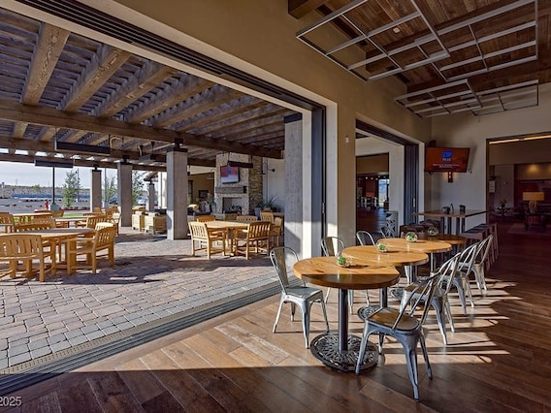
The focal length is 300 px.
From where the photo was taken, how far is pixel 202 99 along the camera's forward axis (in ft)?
18.8

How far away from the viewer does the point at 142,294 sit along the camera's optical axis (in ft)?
13.1

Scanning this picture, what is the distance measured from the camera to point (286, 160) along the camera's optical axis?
530 cm

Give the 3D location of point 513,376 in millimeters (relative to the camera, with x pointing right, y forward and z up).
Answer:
(1748, 2207, -1249)

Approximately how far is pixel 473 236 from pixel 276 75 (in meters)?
4.07

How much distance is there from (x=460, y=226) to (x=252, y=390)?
6.96 meters

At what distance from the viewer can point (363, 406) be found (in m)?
1.93

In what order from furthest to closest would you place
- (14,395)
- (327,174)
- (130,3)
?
(327,174), (130,3), (14,395)

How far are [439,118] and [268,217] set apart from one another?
17.8ft

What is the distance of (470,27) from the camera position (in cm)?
397

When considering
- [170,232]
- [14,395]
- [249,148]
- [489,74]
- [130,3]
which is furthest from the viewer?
[249,148]

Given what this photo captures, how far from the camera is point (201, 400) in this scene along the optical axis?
78.6 inches

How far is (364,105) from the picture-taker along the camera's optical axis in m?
5.36

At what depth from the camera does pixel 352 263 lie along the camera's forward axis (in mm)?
2768

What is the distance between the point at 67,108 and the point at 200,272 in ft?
13.6

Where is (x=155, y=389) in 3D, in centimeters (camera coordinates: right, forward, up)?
(-82, 210, -126)

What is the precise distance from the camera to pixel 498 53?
12.8ft

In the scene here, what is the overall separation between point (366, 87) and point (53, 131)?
8076 mm

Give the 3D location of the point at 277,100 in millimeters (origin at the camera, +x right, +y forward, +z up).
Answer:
(37, 4324, 1514)

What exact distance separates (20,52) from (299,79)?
3820 mm

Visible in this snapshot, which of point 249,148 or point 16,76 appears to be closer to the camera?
point 16,76

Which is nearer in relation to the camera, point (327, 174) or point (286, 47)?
point (286, 47)

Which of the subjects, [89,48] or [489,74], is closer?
[89,48]
